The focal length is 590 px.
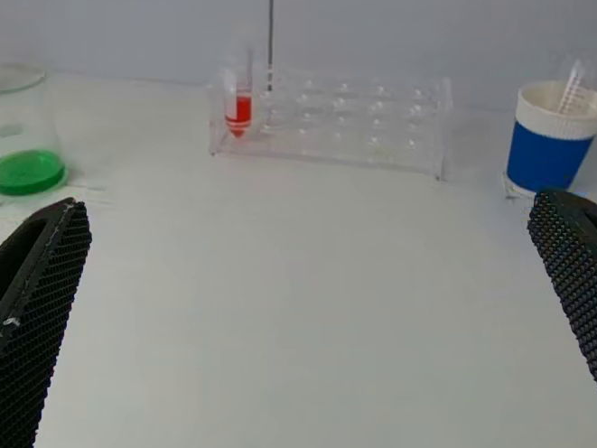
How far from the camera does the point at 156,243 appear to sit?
49.0cm

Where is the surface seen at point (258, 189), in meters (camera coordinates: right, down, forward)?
(-0.039, -0.033, 0.565)

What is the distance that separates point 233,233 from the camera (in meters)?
0.507

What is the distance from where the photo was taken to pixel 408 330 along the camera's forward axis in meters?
0.424

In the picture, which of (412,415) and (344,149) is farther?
(344,149)

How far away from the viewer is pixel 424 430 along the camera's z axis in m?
0.357

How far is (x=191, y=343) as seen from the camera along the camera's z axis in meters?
0.402

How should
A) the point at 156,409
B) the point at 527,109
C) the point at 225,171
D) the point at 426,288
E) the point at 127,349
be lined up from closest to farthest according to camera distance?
1. the point at 156,409
2. the point at 127,349
3. the point at 426,288
4. the point at 527,109
5. the point at 225,171

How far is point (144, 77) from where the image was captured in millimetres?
770

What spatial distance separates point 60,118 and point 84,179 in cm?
14.6

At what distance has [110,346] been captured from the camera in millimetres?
396

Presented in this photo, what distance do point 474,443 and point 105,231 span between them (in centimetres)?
33.4

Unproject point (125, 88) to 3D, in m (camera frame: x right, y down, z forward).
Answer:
(-0.223, -0.174, 0.745)

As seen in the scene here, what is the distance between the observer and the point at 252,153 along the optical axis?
2.022 feet

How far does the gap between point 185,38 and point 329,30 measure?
7.07 inches

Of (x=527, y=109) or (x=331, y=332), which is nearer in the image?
(x=331, y=332)

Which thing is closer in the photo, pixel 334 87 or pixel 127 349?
pixel 127 349

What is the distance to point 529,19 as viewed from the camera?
66.2cm

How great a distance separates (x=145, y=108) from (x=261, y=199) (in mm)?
238

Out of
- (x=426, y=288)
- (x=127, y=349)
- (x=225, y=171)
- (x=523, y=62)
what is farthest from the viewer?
(x=523, y=62)

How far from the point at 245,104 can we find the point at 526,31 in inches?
12.98

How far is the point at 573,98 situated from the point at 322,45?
29.0 cm

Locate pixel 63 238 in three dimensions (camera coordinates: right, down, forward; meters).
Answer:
(-0.045, 0.003, 0.109)
